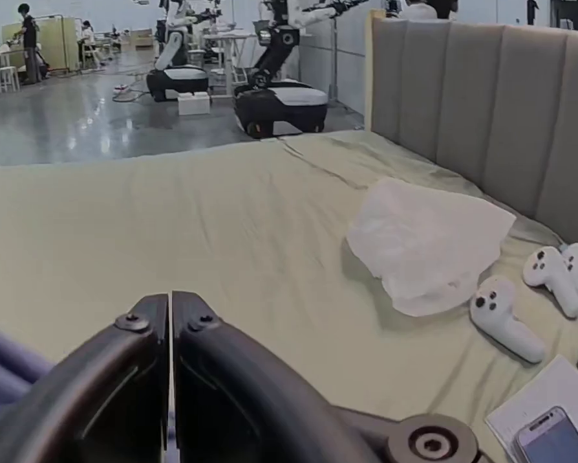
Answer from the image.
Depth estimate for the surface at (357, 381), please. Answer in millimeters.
about 394 mm

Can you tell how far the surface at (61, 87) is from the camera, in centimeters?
about 476.9 cm

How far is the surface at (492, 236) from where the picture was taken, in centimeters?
about 54.4 cm

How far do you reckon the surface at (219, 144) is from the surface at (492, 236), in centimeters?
about 225.7 cm

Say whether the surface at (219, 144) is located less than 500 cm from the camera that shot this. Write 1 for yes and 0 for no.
1

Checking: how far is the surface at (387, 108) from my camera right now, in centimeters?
about 104.8 cm

